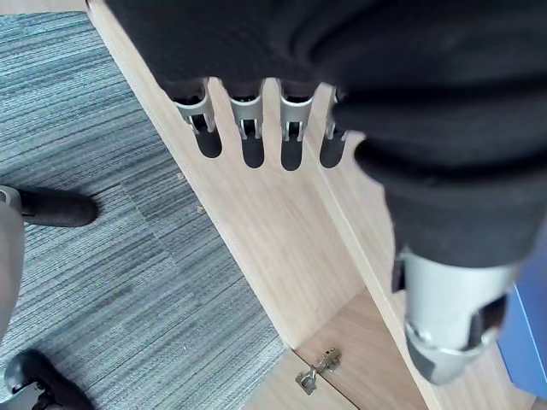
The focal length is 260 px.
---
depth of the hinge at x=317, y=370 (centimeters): 52.5
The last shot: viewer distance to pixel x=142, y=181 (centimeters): 54.9
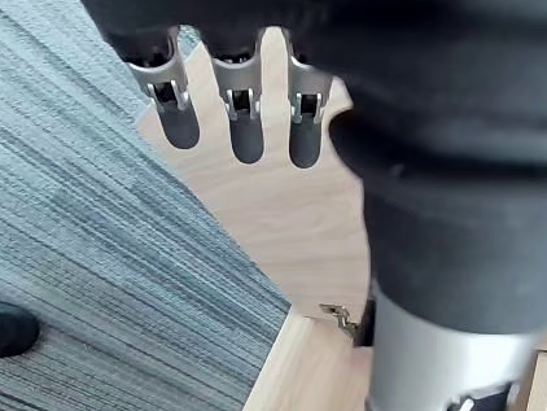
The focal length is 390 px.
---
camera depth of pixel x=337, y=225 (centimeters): 43.3
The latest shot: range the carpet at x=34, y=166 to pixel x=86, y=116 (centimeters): 10.4
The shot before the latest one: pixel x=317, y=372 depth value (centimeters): 52.2
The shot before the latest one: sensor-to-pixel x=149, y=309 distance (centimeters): 54.1
